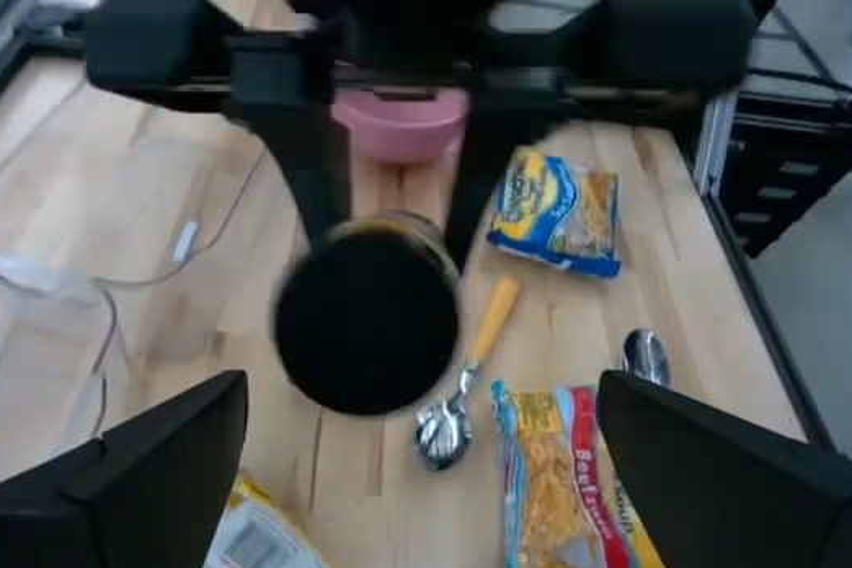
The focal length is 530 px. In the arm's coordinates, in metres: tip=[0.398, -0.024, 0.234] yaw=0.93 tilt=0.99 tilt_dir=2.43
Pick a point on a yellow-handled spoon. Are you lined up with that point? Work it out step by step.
Yellow-handled spoon: at (444, 430)
Where the gripper would land if it went straight down: (420, 408)
Offset right in the image: about 0.056 m
Offset up in the image: about 0.088 m (measured in the arm's xy plane; from this camera angle, the point appears below the landing spot)
Image right, in the arm's axes = (cos(yaw), sin(yaw)) = (cos(0.93), sin(0.93)) = (0.598, 0.802)
Image up, in the arm's axes = (-sin(yaw), cos(yaw)) = (-0.802, 0.598)
Move = offset right * image right + offset up * image up = 0.056 * (0.598, 0.802) + 0.088 * (-0.802, 0.598) = (-0.037, 0.098) m
Target = tip + move = (0.398, -0.024) + (-0.037, 0.098) = (0.361, 0.074) m
Distance to move = sqrt((-0.037)^2 + 0.098^2) = 0.105 m
Lined up (within 0.02 m)? 0.105 >= 0.02, so no
